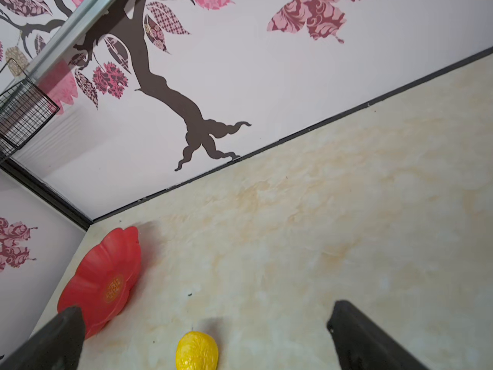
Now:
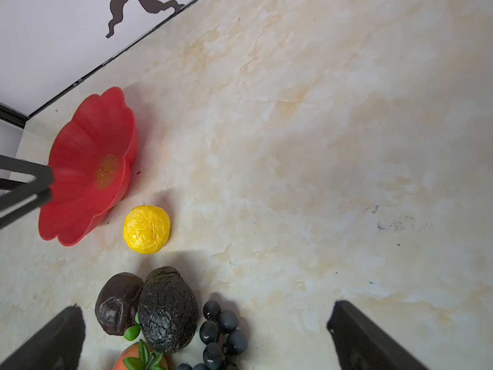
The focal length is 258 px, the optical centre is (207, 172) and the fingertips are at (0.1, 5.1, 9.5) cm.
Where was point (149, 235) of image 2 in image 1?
[200, 365]
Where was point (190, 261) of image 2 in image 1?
out of view
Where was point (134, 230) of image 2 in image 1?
[187, 355]
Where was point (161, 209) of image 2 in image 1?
[211, 338]
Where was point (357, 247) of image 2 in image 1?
out of view
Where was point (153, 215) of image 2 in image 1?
[206, 344]
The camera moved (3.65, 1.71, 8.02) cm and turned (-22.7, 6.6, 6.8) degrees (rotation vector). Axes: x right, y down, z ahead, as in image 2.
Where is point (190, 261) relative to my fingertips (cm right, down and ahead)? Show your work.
Match in image 1: out of view, so can't triangulate
Depth ≈ 30.7 cm
Right of the camera ≈ -2.1 cm
Down from the camera ≈ 9.8 cm
From the fingertips = (right, down, depth) − fingertips = (-2.1, 9.8, 30.7) − (0.1, 5.1, 9.5) = (-2.2, 4.7, 21.2) cm
Would closing now pinch that exact spot? no
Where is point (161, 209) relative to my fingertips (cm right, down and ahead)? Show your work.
Match in image 1: (211, 338)
Lens distortion: small
Without the rotation = (211, 338) rotated by (22.7, -6.6, -6.8) degrees = (194, 218)
Shift in x = 194 − 161 = 33 px
Pixels from centre = 194 − 207 = -13 px
Depth = (focal length × move right − pixels from centre × move ahead) / shift = (258 × 3.65 − (-13) × 8.02) / 33 = (941.7 − (-104.26)) / 33 = 1045.96 / 33 = 31.7 cm
Right of the camera ≈ -5.7 cm
Down from the camera ≈ 4.2 cm
From the fingertips = (right, down, depth) − fingertips = (-5.7, 4.2, 31.7) − (0.1, 5.1, 9.5) = (-5.8, -0.9, 22.2) cm
Would closing now pinch that exact spot? no
